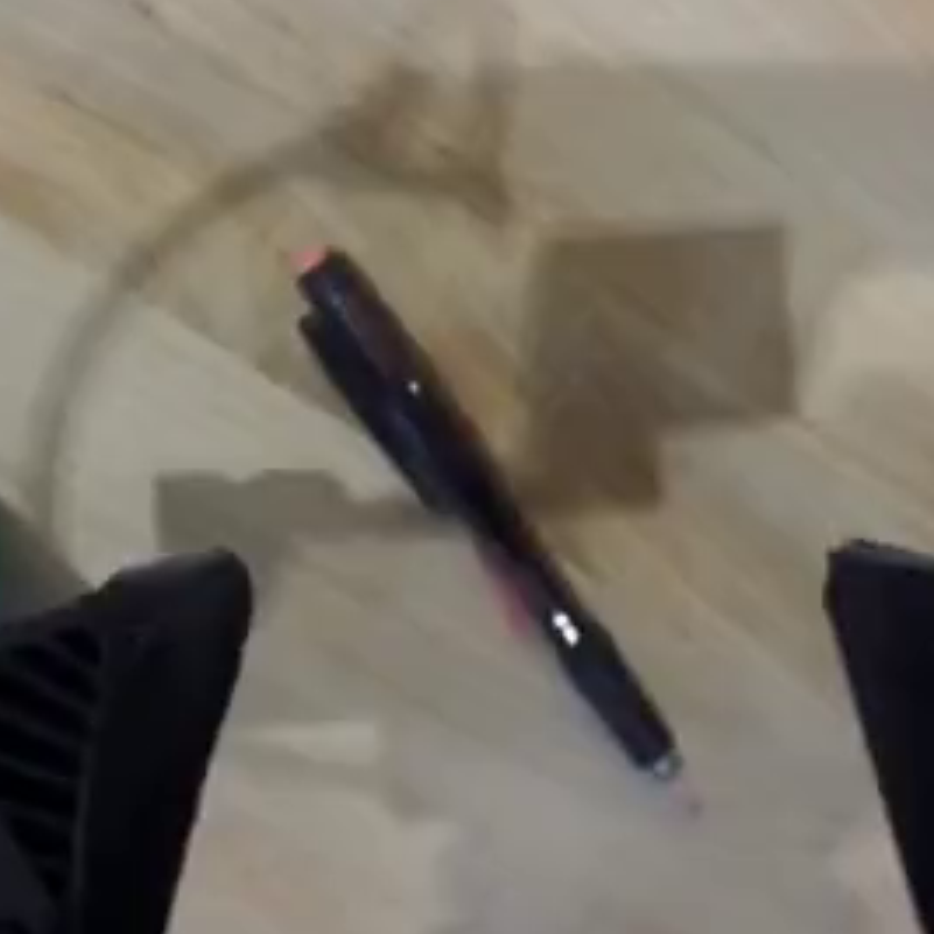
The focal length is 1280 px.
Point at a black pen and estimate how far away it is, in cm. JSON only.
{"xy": [379, 369], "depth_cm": 25.1}
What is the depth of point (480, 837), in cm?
28.7
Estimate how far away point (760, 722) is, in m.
0.287
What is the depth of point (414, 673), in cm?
27.7
